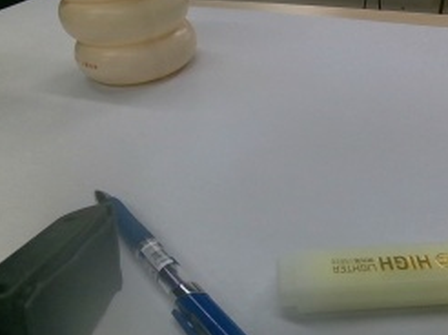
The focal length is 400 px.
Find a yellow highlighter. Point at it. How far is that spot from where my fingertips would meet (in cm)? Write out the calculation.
Where the fingertips would meet: at (292, 215), depth ≈ 11.2 cm
Yellow highlighter: at (408, 275), depth ≈ 14.3 cm
Forward = object depth - fingertip depth = 14.3 - 11.2 = 3.1 cm
Right of the fingertips ≈ 4.4 cm
Down from the fingertips ≈ 2.4 cm
Straight-line distance = √(forward² + right² + down²) = √(3.1² + 4.4² + 2.4²) = 5.9 cm
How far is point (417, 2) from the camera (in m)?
1.378
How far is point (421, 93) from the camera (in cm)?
27.0
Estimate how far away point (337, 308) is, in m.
0.145
